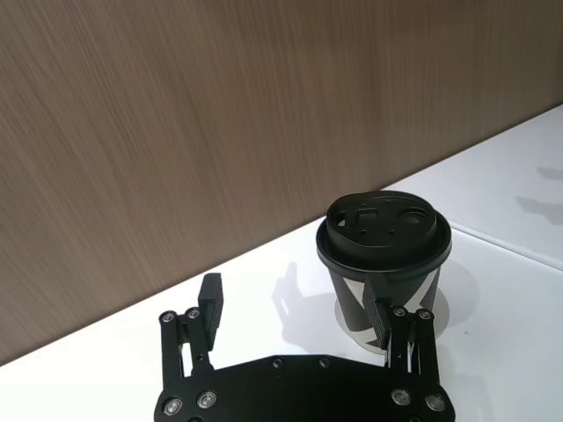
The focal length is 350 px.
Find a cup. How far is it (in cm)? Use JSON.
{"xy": [388, 235], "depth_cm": 22.1}
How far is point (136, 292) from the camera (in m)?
0.382
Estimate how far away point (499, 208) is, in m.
0.403
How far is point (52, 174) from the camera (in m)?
0.297
